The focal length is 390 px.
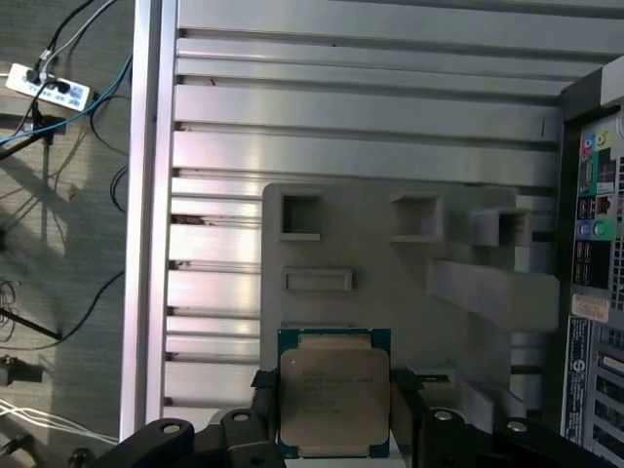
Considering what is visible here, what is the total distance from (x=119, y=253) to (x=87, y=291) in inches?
5.87

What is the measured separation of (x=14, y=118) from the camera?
3.519ft

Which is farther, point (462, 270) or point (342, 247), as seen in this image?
point (342, 247)

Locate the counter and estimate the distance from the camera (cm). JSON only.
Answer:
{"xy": [341, 146], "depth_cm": 33.1}

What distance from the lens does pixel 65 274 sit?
1152 mm

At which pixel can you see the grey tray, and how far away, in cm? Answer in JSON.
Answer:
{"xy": [370, 255], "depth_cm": 32.7}

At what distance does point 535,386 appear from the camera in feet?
1.114

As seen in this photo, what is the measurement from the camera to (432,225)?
29.8 centimetres

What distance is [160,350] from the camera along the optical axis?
0.330 metres

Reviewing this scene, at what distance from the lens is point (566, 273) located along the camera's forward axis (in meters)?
0.322

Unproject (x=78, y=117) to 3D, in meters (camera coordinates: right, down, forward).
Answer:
(-0.695, -0.362, 1.137)

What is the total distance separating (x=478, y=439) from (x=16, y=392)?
4.847 feet

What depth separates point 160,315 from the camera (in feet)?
1.081

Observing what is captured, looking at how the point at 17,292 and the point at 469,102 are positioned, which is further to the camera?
the point at 17,292

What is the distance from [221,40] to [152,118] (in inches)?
3.52

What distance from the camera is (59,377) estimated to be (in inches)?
45.71

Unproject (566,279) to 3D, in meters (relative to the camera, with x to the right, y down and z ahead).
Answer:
(0.215, 0.034, 0.322)

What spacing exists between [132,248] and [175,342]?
0.089 meters

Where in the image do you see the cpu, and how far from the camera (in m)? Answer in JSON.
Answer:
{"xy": [333, 391], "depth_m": 0.142}
